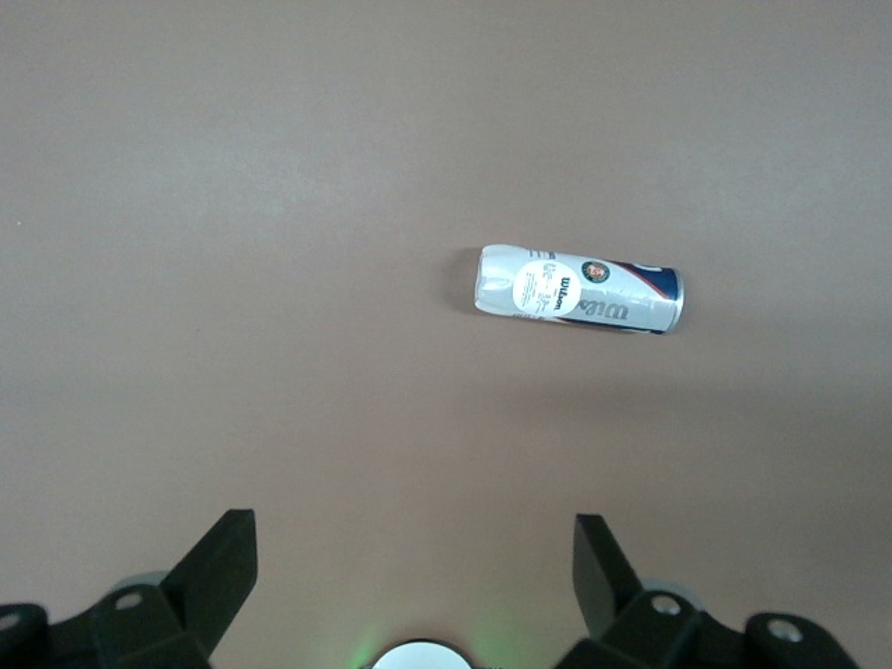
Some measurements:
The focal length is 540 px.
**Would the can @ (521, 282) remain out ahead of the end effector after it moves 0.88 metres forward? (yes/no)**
no

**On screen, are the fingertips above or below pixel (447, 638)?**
above

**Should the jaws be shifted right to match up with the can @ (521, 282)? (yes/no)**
yes

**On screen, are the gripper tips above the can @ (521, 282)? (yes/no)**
no

